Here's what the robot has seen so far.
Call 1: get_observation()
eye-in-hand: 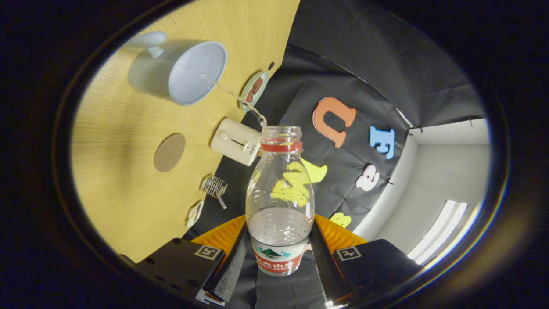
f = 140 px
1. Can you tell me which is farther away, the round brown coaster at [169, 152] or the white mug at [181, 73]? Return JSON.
{"estimate": "round brown coaster"}
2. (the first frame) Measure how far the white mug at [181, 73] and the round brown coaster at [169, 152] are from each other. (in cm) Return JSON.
{"estimate_cm": 22.4}
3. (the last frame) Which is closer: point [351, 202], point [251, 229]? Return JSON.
{"estimate": "point [251, 229]"}
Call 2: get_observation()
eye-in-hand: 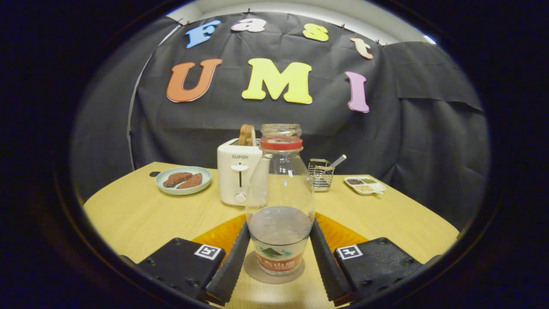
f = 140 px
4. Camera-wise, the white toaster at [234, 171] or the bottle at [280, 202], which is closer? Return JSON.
{"estimate": "bottle"}
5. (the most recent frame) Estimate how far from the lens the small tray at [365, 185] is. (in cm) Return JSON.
{"estimate_cm": 43.3}
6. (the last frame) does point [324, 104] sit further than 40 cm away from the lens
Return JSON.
{"estimate": true}
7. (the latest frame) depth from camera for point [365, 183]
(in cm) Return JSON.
{"estimate_cm": 47.0}
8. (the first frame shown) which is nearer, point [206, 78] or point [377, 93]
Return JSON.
{"estimate": "point [206, 78]"}
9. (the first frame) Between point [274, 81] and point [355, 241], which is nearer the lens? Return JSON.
{"estimate": "point [355, 241]"}
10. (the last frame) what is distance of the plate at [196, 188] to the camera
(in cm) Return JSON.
{"estimate_cm": 34.5}
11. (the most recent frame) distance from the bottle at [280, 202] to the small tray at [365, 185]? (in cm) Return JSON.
{"estimate_cm": 47.8}
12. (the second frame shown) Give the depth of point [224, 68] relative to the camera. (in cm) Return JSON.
{"estimate_cm": 59.0}
